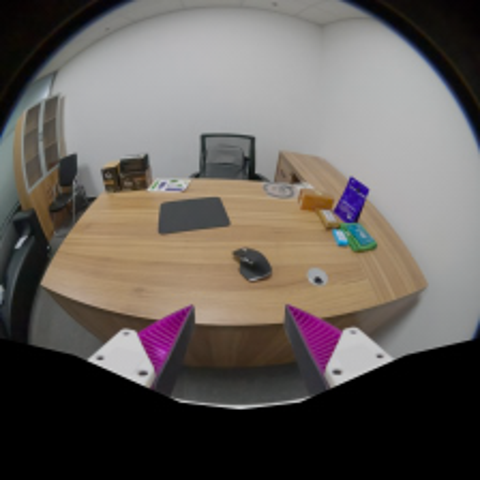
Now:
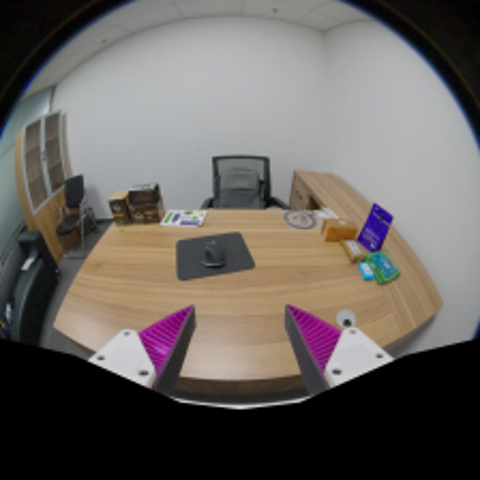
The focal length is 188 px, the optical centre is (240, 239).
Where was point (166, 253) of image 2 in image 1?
[149, 214]
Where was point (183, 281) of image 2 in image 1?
[162, 235]
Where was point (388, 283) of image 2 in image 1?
[364, 252]
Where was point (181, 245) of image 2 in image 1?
[164, 206]
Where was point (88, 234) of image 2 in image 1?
[79, 211]
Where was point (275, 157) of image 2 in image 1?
[262, 140]
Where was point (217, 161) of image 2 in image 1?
[205, 138]
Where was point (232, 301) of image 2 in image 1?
[206, 251]
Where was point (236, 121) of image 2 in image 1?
[227, 103]
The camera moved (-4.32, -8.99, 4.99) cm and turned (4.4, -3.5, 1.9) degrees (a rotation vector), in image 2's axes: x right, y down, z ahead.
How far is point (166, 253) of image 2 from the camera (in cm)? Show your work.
Match in image 1: (149, 214)
Lens distortion: too large to triangulate
Depth by eye ≈ 65.1 cm
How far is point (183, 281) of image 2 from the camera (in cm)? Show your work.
Match in image 1: (162, 235)
Lens distortion: too large to triangulate
Depth by eye ≈ 55.5 cm
